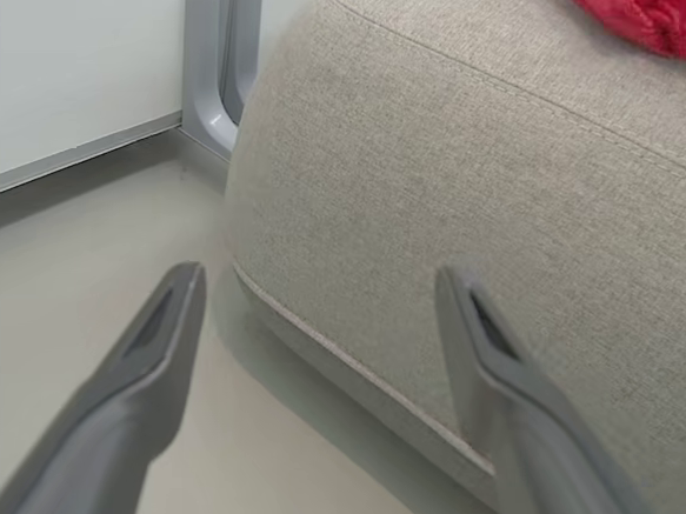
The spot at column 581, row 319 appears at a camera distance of 290 mm.
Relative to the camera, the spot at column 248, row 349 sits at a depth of 531 mm.
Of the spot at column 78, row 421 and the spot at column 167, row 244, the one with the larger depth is the spot at column 167, row 244.
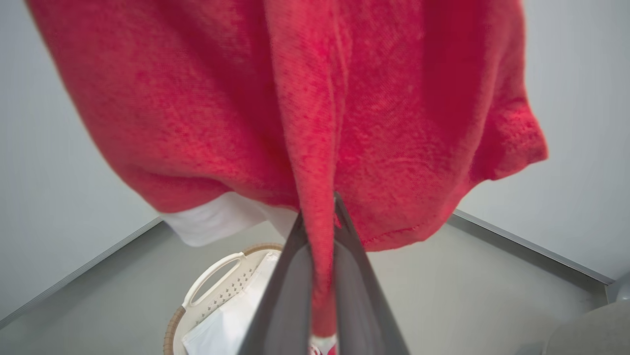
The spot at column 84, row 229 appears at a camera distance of 448 mm.
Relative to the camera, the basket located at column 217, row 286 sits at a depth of 408 mm.
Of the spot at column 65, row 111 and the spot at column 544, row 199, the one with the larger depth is the spot at column 544, row 199.
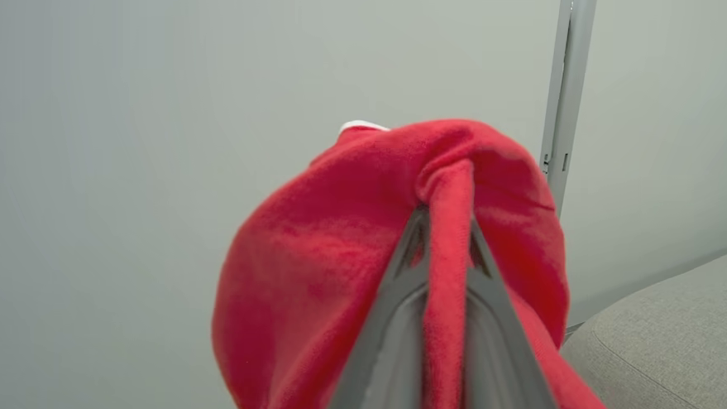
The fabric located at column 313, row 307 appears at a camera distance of 100 mm.
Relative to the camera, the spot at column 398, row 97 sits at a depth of 553 mm.
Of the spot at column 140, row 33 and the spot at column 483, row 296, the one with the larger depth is the spot at column 140, row 33.
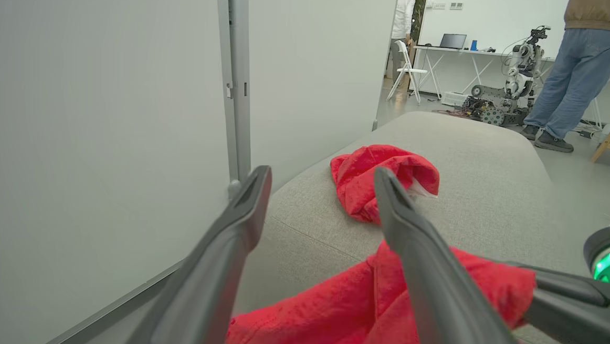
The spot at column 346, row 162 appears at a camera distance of 429 mm.
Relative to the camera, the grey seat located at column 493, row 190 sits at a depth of 488 mm.
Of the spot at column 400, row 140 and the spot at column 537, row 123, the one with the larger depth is the spot at column 537, row 123.
